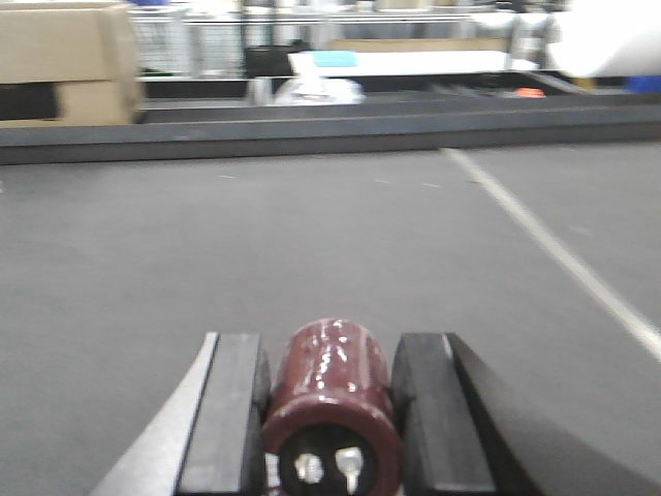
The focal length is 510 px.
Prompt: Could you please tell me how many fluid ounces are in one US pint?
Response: 16 US fluid ounces

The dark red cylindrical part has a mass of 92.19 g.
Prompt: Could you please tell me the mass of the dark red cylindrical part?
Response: 92.19 g

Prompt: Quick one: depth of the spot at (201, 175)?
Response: 99.3cm.

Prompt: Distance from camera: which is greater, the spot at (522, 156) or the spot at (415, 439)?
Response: The spot at (522, 156).

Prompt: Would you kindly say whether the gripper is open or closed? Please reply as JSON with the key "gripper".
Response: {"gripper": "closed"}

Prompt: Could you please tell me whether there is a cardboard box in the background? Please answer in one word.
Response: Yes

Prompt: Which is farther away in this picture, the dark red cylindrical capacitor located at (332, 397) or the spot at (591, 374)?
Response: The spot at (591, 374).

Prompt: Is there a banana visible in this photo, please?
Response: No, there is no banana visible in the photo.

